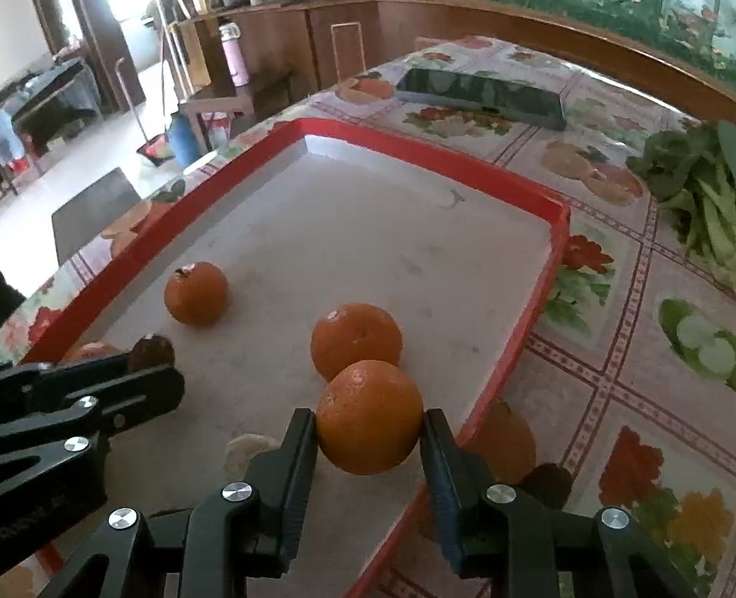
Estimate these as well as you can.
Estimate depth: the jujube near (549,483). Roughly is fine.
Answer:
12 cm
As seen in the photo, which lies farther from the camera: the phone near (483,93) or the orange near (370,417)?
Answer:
the phone
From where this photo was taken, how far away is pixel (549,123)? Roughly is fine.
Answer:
30 cm
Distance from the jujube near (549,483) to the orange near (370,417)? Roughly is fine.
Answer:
8 cm
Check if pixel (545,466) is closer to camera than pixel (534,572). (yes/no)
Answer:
no
